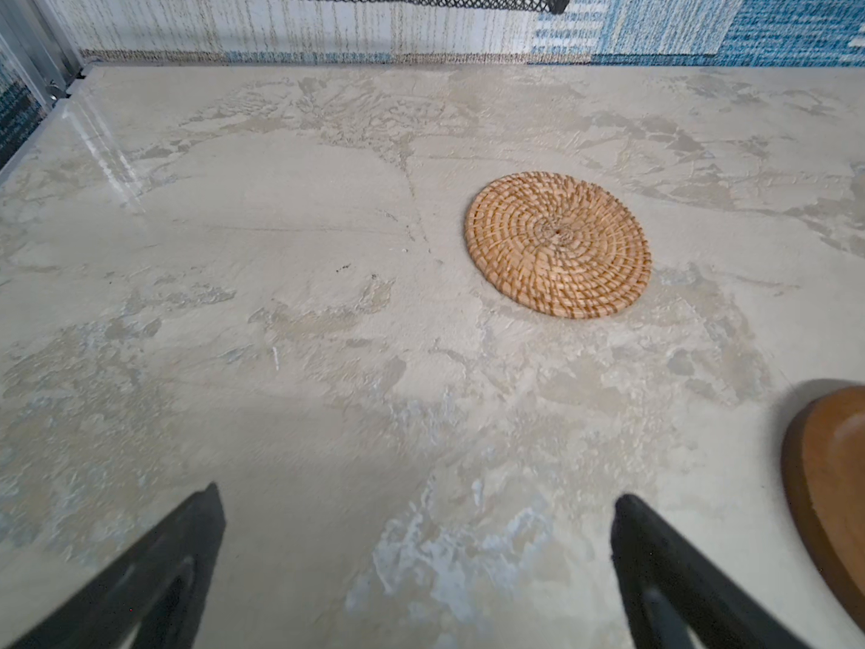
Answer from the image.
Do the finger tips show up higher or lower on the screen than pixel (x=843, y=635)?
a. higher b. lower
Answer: a.
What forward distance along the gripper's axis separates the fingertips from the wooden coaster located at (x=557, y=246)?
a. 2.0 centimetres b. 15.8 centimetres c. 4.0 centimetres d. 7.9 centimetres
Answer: b.
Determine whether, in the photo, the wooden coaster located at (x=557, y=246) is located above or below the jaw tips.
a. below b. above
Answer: b.
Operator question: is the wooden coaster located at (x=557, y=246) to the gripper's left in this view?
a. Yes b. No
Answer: b.
